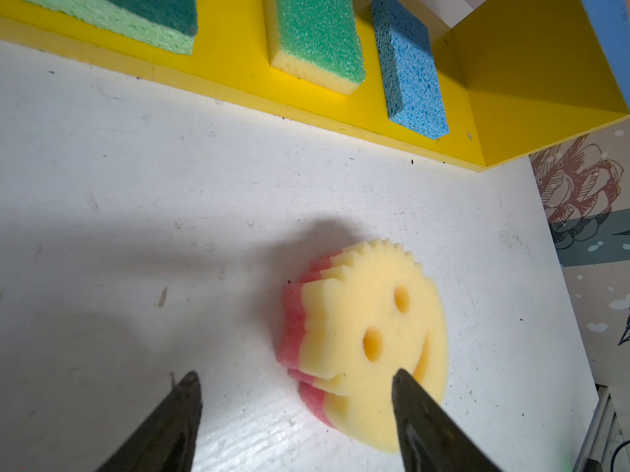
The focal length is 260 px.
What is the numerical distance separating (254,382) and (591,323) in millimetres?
722

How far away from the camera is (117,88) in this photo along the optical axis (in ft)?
0.39

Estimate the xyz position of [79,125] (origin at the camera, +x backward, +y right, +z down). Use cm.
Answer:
(-10.6, -10.2, -4.5)

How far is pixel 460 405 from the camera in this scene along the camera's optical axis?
0.24m

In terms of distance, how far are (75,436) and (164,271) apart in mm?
61

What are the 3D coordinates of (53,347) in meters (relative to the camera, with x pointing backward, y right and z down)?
(-0.090, -0.095, 0.038)

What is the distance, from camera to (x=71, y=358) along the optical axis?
9.3cm

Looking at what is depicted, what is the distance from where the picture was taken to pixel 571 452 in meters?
0.38

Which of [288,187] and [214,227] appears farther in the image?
[288,187]

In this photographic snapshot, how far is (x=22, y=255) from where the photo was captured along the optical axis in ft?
0.29

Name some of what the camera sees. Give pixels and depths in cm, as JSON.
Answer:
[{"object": "round smiley sponge", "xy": [372, 343], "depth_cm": 14.7}]

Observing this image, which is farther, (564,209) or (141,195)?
(564,209)

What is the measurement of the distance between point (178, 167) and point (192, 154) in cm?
1.1

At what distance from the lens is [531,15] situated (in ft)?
1.05

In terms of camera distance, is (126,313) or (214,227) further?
(214,227)

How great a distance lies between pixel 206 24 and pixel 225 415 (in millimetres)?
191

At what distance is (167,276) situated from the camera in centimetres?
11.8

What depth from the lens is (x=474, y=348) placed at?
277 millimetres
